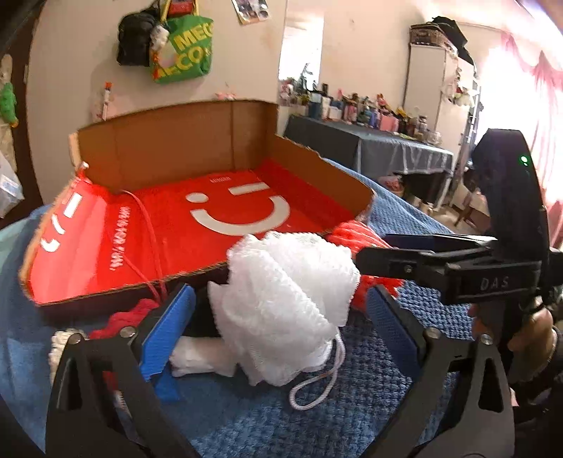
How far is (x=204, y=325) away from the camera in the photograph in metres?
0.129

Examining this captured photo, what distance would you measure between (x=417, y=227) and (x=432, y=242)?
0.463 ft

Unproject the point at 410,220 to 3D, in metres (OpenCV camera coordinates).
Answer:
(0.213, -0.008, 0.307)

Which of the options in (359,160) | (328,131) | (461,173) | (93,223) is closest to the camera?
(93,223)

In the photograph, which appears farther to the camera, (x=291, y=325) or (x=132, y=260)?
(x=132, y=260)

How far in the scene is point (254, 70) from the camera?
106.2 cm

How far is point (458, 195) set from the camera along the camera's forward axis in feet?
6.287

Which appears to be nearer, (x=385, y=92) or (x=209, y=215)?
(x=209, y=215)

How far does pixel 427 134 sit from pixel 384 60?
772mm

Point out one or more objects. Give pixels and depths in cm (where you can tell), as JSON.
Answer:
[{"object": "red-lined cardboard box", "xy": [218, 215], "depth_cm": 27.2}, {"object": "white mesh pouf", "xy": [284, 303]}, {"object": "dark red knitted ball", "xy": [126, 317], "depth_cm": 10.1}, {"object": "cluttered dark table", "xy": [369, 141], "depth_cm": 84.8}]

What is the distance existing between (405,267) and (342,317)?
0.168 ft

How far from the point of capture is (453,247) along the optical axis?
14.8cm

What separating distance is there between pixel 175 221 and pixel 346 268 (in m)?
0.220

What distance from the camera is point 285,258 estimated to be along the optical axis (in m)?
0.112

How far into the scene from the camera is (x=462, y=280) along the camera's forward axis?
7.6 centimetres

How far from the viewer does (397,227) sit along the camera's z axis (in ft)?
0.948

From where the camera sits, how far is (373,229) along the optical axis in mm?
281

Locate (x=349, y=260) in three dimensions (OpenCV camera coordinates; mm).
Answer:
(40, 20, 119)
